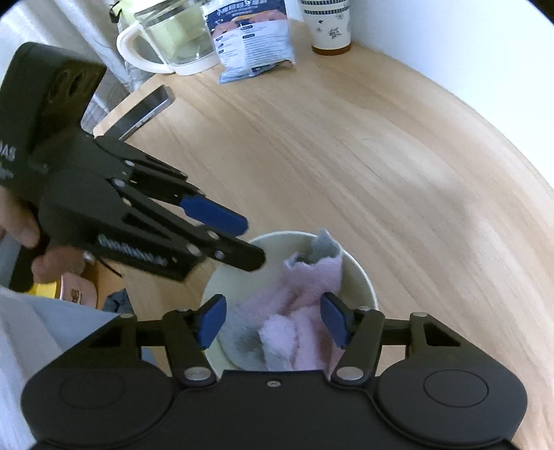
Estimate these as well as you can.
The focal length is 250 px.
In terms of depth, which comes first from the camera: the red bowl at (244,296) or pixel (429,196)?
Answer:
not found
